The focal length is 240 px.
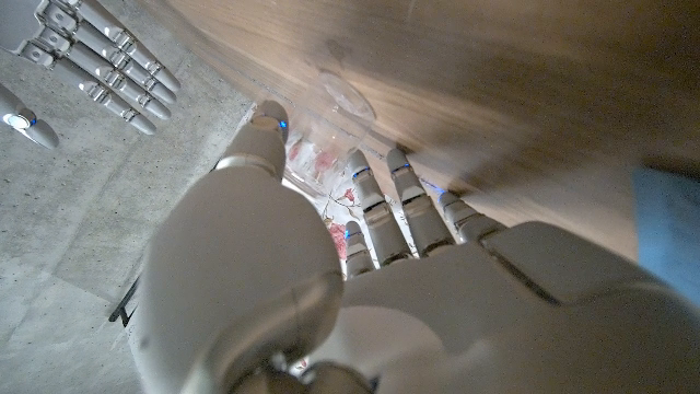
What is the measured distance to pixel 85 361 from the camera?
2.979 ft

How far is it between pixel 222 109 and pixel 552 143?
2.951 feet

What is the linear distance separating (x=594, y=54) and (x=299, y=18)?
0.107 metres

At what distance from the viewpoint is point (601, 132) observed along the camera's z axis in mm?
60

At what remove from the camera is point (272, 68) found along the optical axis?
224 mm

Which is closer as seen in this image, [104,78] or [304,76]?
[304,76]

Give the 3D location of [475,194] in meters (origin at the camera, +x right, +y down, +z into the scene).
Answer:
(0.084, -0.005, 0.156)

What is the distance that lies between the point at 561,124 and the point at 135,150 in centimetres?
90.3

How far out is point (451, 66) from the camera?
7.5 cm

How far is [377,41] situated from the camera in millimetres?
88

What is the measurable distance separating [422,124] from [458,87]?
4.0 cm

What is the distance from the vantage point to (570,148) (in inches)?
2.81

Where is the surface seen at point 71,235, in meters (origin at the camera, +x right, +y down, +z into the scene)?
(-0.762, 0.083, 0.679)

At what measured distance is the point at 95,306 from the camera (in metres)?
0.828

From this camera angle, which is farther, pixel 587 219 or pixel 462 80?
pixel 587 219

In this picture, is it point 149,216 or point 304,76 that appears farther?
point 149,216

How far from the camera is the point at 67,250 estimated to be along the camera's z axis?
2.255 ft

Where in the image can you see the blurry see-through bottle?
(340, 108)
